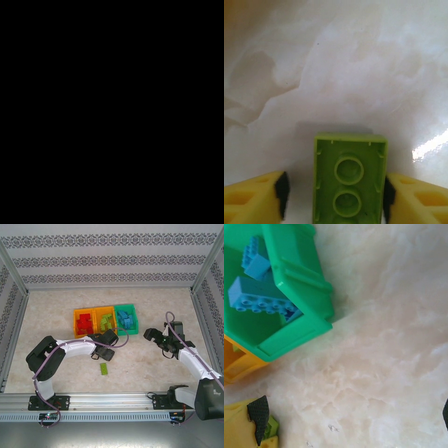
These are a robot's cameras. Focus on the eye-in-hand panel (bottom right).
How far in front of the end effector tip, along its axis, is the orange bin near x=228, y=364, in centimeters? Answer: 18.4 centimeters
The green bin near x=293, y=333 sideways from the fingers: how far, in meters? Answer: Left 0.068 meters
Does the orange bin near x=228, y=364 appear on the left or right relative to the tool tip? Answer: Left
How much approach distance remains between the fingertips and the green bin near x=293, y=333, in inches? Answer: 4.7 inches
